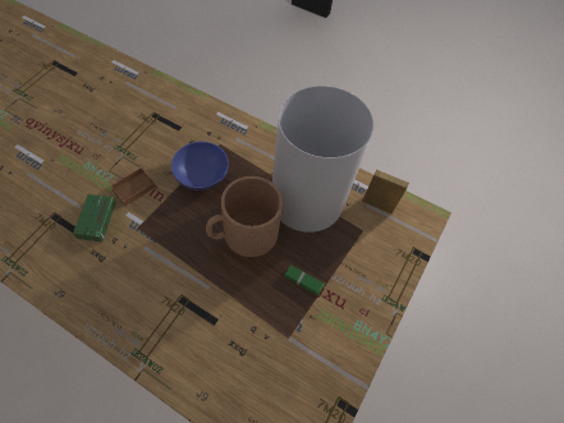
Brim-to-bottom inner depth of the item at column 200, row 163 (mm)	33 millimeters
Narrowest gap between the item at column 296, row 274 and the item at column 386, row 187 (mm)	182 millimeters
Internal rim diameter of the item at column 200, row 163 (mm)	99 millimeters
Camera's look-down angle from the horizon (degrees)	60 deg
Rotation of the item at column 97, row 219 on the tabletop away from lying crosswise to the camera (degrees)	84 deg
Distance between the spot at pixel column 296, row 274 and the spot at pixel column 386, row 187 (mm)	210 millimeters
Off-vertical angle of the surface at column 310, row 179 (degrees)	0 deg
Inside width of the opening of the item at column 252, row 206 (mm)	85 millimeters
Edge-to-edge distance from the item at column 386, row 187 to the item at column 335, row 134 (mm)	33 millimeters
